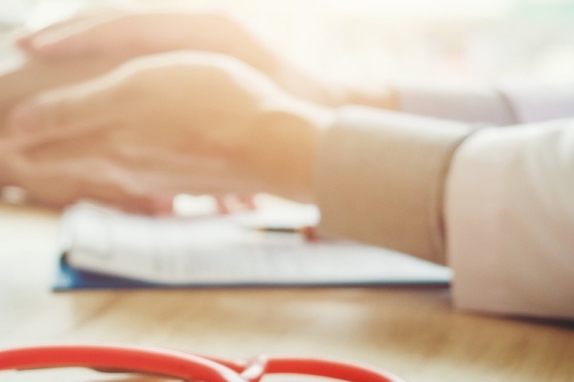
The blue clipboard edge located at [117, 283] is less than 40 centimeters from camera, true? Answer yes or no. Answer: no
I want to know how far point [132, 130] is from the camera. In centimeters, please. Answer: roughly 94.8 centimeters
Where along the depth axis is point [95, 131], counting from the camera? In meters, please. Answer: roughly 0.968 meters
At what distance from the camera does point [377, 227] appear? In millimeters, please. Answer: roughly 814 millimeters
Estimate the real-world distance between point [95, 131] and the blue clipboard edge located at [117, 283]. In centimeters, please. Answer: roughly 18.0 centimeters
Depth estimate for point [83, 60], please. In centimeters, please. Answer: roughly 105.2 centimeters
